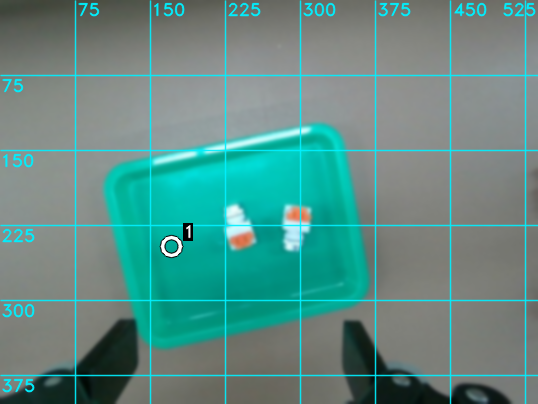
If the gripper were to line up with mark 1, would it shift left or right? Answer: left
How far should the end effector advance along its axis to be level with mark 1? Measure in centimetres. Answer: 33.6
